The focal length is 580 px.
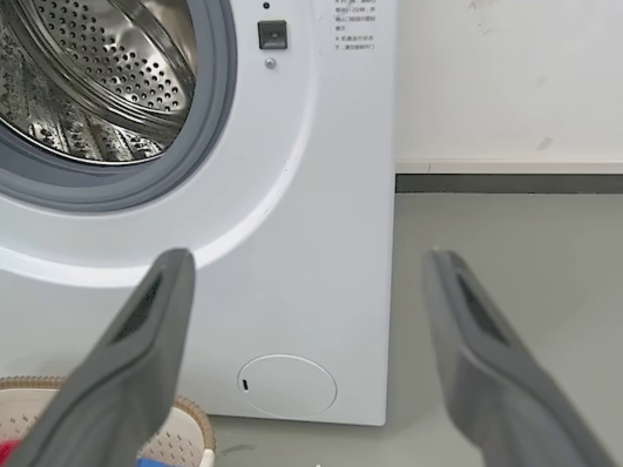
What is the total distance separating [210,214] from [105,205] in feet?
0.349

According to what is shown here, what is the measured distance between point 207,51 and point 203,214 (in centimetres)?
15.8

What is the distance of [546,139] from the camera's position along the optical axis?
107.4cm

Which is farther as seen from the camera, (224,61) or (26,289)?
(26,289)

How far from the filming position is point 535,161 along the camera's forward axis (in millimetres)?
1097

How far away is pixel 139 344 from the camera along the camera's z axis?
8.7cm

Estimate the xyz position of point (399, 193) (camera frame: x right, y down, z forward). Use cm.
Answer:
(17.5, -8.3, 117.3)

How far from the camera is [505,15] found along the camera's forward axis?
37.75 inches

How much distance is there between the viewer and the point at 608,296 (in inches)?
35.15

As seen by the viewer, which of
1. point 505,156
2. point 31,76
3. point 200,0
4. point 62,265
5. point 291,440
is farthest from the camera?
point 505,156

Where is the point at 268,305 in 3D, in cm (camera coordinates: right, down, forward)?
(-4.5, 7.3, 58.9)

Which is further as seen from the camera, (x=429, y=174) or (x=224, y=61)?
(x=429, y=174)

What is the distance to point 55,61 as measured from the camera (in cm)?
87.7

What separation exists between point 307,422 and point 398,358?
0.163m

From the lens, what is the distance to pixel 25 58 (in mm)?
827

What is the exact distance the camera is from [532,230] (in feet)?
3.429

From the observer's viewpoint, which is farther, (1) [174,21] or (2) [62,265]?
(1) [174,21]

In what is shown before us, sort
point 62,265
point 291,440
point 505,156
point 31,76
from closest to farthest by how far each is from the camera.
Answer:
point 62,265 → point 291,440 → point 31,76 → point 505,156

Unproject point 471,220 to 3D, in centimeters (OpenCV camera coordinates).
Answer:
(29.4, -2.6, 108.2)

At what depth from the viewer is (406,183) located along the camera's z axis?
1.148 m

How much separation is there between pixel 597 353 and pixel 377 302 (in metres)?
0.412

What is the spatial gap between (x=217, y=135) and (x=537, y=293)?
61.4 centimetres

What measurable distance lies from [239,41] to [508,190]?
81.3 cm
